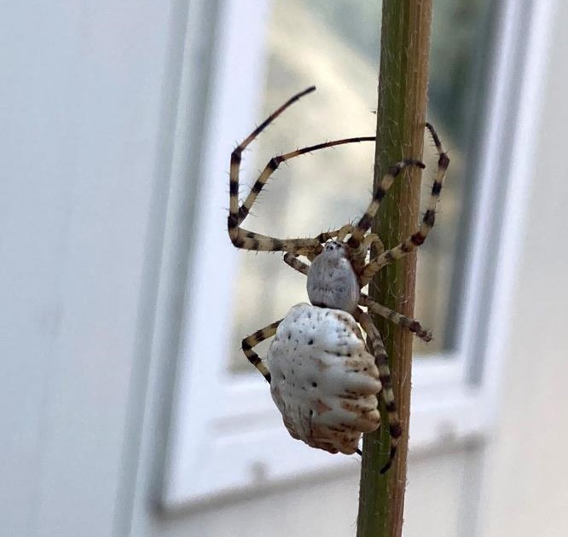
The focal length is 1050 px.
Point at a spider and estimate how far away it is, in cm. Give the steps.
Pixel: (327, 325)
Edges: (313, 86), (337, 451)
Apparent size = √((337 − 313)² + (451 − 86)²) = 366 px
True size ≈ 3.7 cm
Depth = focal length × true size / apparent size = 1050 × 3.7 / 366 = 10.6 cm
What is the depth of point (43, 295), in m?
0.16
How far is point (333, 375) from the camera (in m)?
0.10
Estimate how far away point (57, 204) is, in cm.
15.6
